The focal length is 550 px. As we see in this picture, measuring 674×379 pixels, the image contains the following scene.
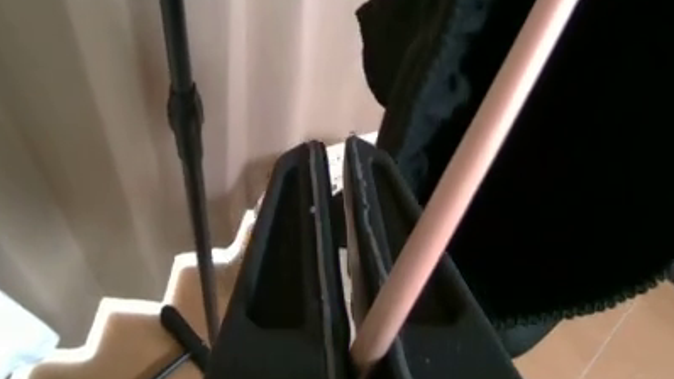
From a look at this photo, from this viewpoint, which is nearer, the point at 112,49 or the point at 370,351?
the point at 370,351

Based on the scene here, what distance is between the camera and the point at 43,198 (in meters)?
0.831

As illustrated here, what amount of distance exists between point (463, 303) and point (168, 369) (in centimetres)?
112.9

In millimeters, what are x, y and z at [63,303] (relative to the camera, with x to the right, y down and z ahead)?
(-505, 212, 986)

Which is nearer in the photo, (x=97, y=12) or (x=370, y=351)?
(x=370, y=351)

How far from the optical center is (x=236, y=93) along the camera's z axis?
99.5 centimetres

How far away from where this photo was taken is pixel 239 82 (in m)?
0.977

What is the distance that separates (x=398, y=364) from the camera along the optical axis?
0.080 meters

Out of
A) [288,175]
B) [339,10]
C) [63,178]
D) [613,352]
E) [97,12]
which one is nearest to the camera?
[288,175]

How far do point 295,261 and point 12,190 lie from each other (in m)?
0.794

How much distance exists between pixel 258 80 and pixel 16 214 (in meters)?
0.472

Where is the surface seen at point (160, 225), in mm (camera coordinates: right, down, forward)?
(-351, 72, 1079)

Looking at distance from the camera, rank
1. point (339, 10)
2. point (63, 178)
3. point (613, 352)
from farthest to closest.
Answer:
point (613, 352) → point (339, 10) → point (63, 178)

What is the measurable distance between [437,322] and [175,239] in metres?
1.128

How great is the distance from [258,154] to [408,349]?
1131mm

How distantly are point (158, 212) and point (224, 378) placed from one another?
3.352 ft

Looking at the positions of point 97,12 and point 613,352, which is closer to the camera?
point 97,12

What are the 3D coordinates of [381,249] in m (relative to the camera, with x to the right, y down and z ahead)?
(0.008, 0.010, 0.096)

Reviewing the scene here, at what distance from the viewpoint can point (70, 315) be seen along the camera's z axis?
1.022 metres

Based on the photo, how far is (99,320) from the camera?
3.764ft

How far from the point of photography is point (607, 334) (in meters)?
1.281

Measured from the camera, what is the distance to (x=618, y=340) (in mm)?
1275

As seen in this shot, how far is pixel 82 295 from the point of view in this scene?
1052 mm
